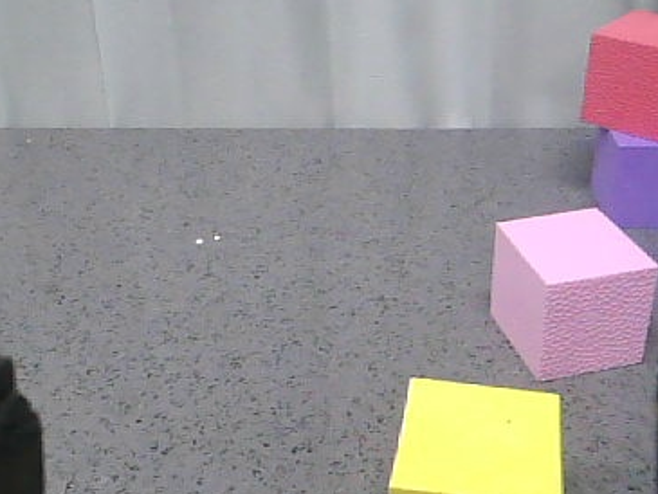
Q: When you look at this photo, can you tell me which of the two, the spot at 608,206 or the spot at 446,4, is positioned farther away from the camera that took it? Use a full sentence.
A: Of the two, the spot at 608,206 and the spot at 446,4, the farther is the spot at 446,4.
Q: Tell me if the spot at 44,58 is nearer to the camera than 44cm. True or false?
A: false
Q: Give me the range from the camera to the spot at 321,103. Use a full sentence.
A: The range from the camera to the spot at 321,103 is 72.2cm.
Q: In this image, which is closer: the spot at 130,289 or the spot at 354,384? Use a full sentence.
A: The spot at 130,289 and the spot at 354,384 differ in depth, and the closer of them is the spot at 354,384.
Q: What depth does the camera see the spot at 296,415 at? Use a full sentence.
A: In camera coordinates, the spot at 296,415 has a depth of 43.2cm.
